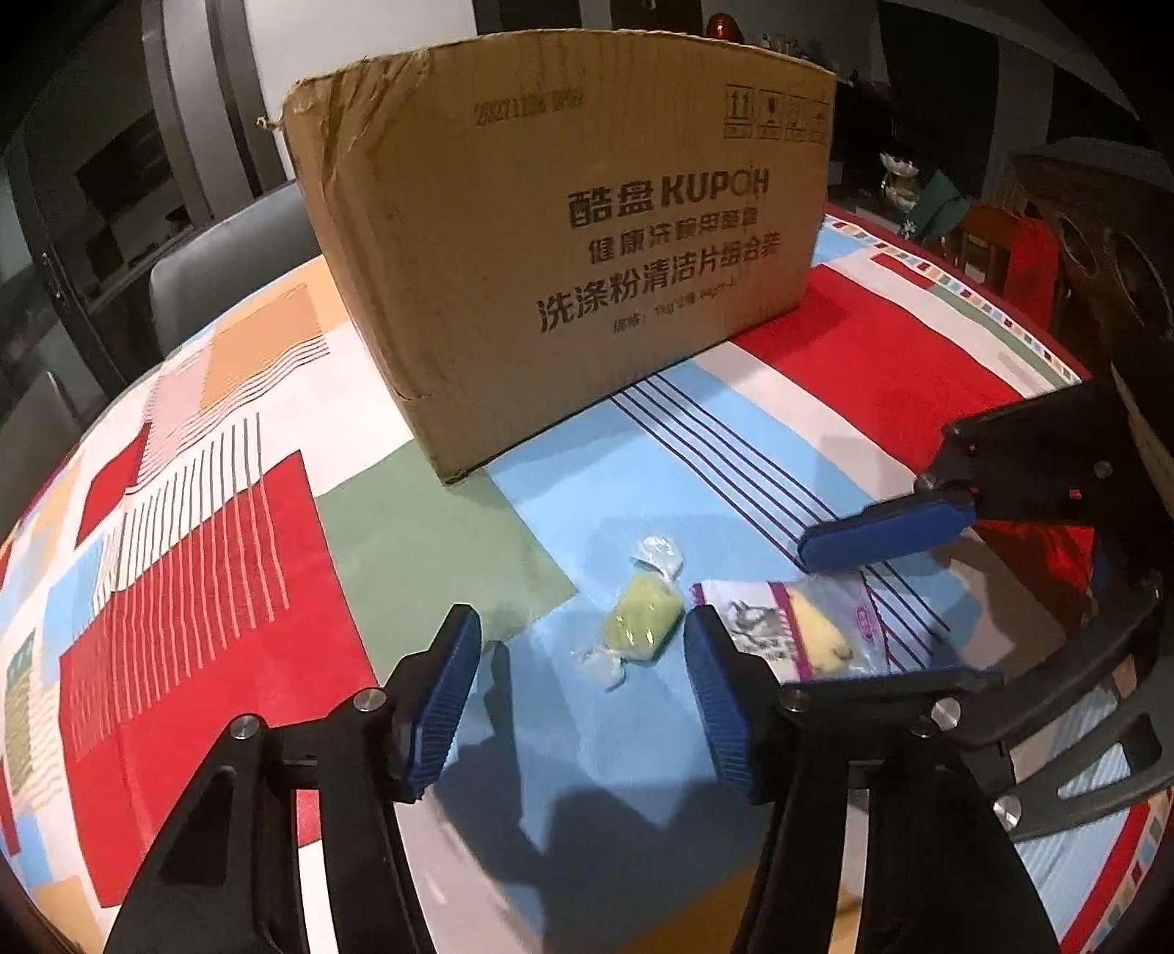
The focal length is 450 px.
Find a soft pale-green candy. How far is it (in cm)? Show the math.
Location: (646, 610)
Edge pixels: (618, 654), (666, 581)
Apparent size = sqrt((666 - 618)^2 + (654 - 581)^2) = 87 px
True size: about 2.6 cm
Distance from the camera = focal length * true size / apparent size = 450 * 2.6 / 87 = 13.4 cm
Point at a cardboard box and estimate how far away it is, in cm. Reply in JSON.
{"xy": [544, 216], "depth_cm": 11.6}
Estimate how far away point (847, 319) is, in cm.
23.3
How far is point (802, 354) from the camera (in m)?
0.21
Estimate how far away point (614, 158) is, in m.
0.11
